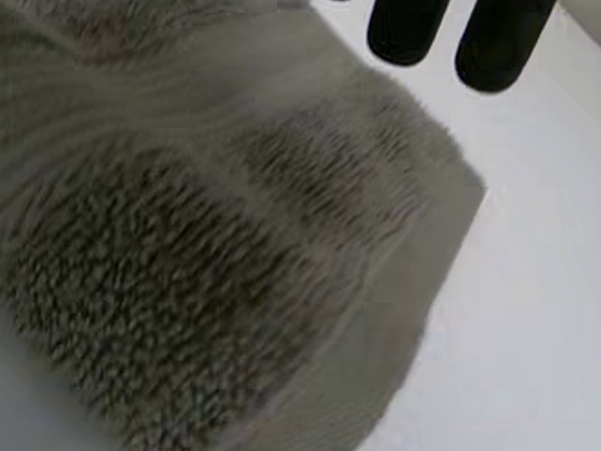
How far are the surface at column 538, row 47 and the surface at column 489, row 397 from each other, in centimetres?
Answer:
About 34.7 centimetres.
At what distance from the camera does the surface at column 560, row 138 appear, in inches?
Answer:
About 18.3 inches.
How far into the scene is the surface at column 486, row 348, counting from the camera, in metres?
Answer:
About 0.288 metres.
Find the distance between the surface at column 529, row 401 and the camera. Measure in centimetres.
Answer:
About 28.9 centimetres.
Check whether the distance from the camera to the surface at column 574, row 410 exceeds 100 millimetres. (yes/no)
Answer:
Yes.
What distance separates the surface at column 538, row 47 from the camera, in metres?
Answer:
About 0.539 metres.
